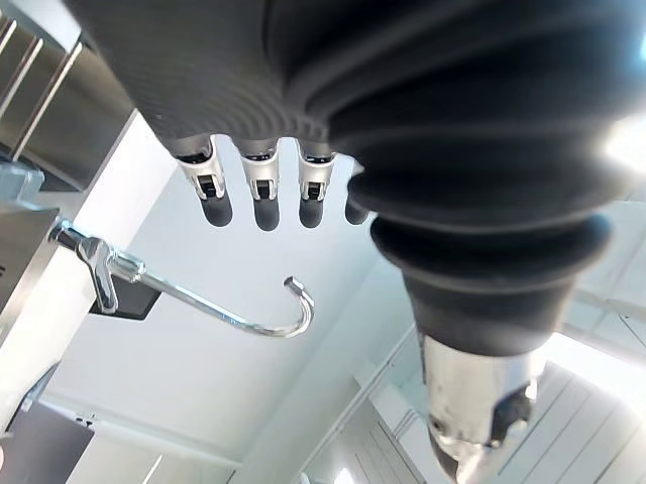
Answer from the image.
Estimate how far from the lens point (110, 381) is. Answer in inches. roughly 57.5in
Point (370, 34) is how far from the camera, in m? roughly 0.045m
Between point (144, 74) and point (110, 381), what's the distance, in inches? roughly 72.8in
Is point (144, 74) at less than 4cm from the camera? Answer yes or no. no
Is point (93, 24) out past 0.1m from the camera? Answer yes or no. no
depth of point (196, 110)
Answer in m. roughly 0.075m
